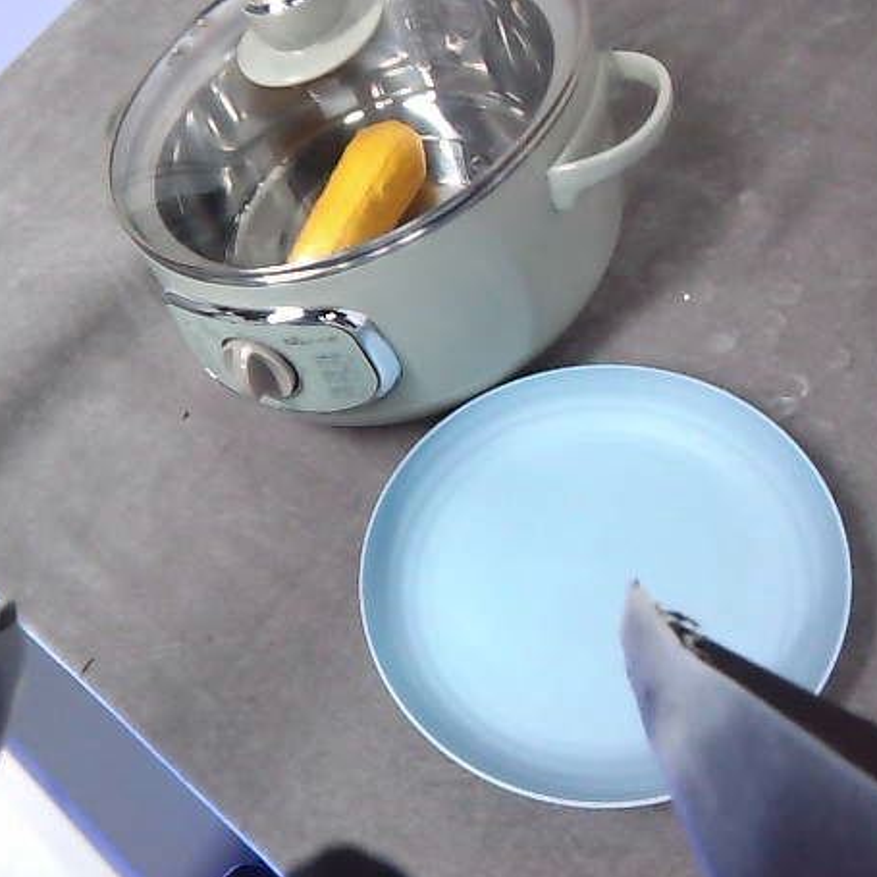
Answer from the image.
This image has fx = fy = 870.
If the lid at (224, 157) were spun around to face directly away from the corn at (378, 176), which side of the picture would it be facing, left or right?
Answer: left
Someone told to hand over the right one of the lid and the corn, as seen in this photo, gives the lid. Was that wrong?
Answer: yes
